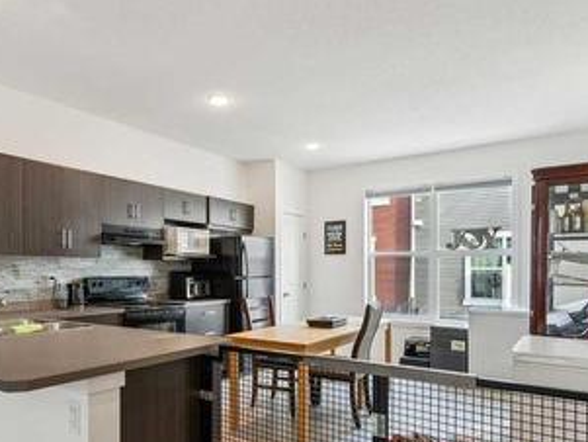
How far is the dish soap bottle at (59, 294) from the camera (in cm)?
392.6
